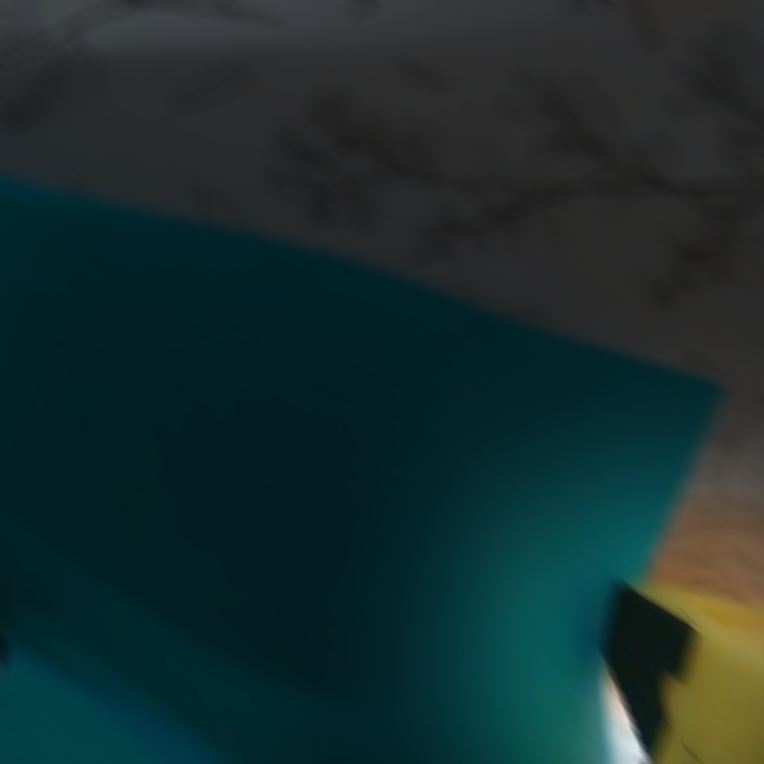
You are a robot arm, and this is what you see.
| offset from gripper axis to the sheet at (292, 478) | left: 2 millimeters, up: 19 millimeters |
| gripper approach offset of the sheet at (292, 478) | 10 millimeters |
